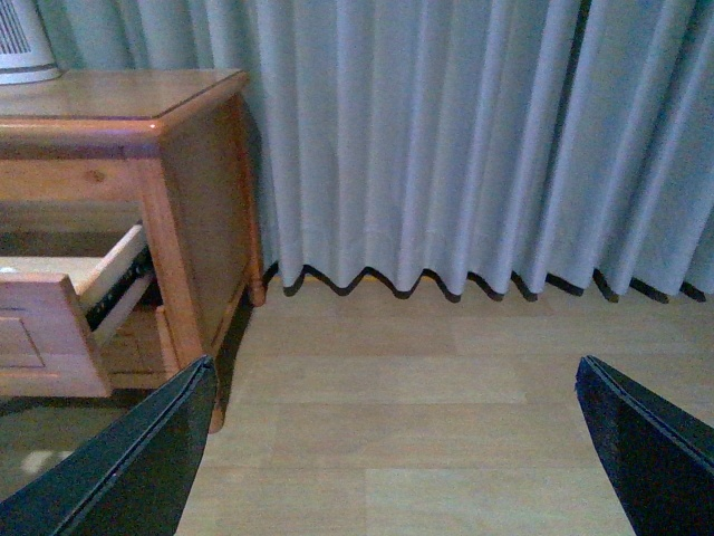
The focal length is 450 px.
From where the picture was taken, pixel (301,288) is about 43.9 inches away.
The camera is separated from pixel (576,287) by 43.8 inches.
Pixel (489,265) sits 41.8 inches from the camera.
The photo places pixel (266,257) at a depth of 41.2 inches.
From the camera, pixel (450,65) is more distant than pixel (644,401) by 29.3 inches.
